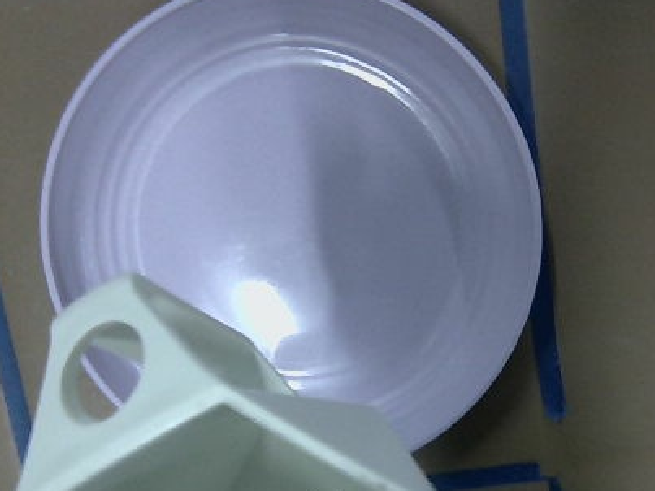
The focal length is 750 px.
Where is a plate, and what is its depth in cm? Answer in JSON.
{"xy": [288, 150], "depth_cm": 31.0}
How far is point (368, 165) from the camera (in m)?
0.31
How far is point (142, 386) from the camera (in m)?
0.14
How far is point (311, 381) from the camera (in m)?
0.33
